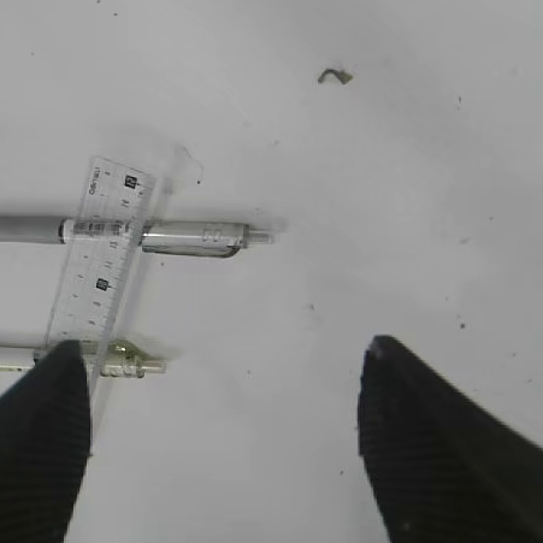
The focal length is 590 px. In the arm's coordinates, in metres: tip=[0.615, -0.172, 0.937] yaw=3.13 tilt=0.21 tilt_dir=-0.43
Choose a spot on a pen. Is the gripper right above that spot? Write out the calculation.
Pen: pixel (184, 238)
Spot straight below the gripper: (278, 180)
Error right in the image ≈ -0.040 m
Error up in the image ≈ -0.026 m
Image right, in the arm's axes = (cos(yaw), sin(yaw)) = (cos(3.13), sin(3.13)) = (-1.000, 0.012)
Image up, in the arm's axes = (-sin(yaw), cos(yaw)) = (-0.012, -1.000)
Move = error right · image right + error up · image up = -0.040 · (-1.000, 0.012) + (-0.026) · (-0.012, -1.000) = (0.040, 0.026) m
Target = tip + move = (0.615, -0.172) + (0.040, 0.026) = (0.655, -0.146) m
Distance to move = √(0.040² + 0.026²) = 0.048 m
Lined up (within 0.02 m)? 0.048 ≥ 0.02, so no
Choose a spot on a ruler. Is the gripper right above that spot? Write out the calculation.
Ruler: pixel (118, 190)
Spot straight below the gripper: (278, 180)
Error right in the image ≈ -0.072 m
Error up in the image ≈ -0.009 m
Image right, in the arm's axes = (cos(yaw), sin(yaw)) = (cos(3.13), sin(3.13)) = (-1.000, 0.012)
Image up, in the arm's axes = (-sin(yaw), cos(yaw)) = (-0.012, -1.000)
Move = error right · image right + error up · image up = -0.072 · (-1.000, 0.012) + (-0.009) · (-0.012, -1.000) = (0.072, 0.008) m
Target = tip + move = (0.615, -0.172) + (0.072, 0.008) = (0.687, -0.164) m
Distance to move = √(0.072² + 0.008²) = 0.072 m
Lined up (within 0.02 m)? 0.072 ≥ 0.02, so no
